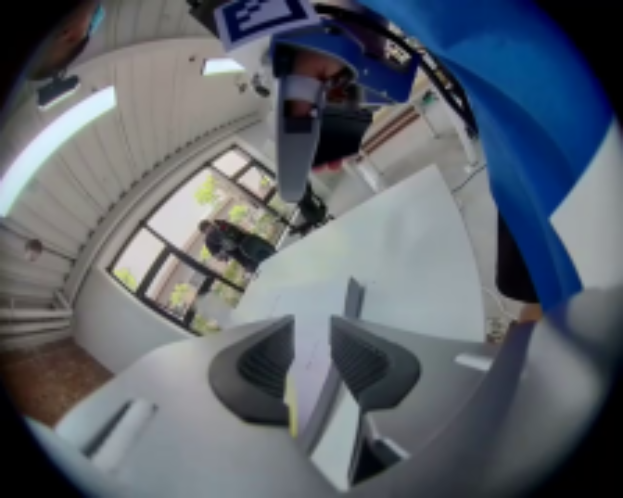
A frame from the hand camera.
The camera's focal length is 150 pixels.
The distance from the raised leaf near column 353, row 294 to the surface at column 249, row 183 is 338 centimetres.
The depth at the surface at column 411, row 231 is 14 centimetres.
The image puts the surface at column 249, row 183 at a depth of 290 centimetres.
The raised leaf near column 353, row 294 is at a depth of 14 centimetres.
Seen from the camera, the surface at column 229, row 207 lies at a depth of 255 centimetres.
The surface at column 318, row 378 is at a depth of 10 centimetres.
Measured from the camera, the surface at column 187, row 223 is 204 centimetres away.
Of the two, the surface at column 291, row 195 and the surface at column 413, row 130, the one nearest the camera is the surface at column 291, row 195.
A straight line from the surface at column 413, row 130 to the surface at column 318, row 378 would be 319 centimetres long.
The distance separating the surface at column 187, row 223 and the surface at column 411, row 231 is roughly 290 centimetres.
